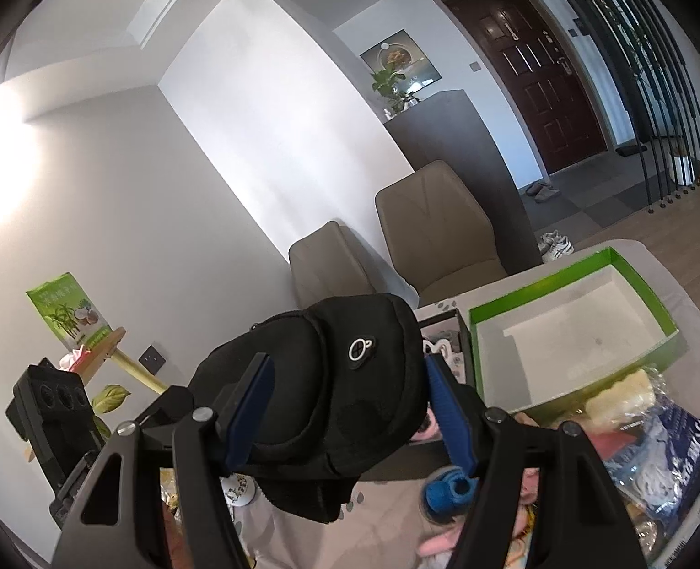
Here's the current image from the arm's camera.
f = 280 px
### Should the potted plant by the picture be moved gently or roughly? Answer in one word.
Gently

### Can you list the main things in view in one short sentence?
I can see a black bag, an open green-edged box, two chairs, a table with assorted items, a potted plant, a picture, shoes and a dark red-brown door.

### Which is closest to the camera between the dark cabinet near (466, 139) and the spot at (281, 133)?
The nearer one is the dark cabinet near (466, 139).

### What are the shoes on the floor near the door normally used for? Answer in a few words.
Wearing on the feet

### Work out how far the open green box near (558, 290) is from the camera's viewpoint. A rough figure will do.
Close to 356 millimeters.

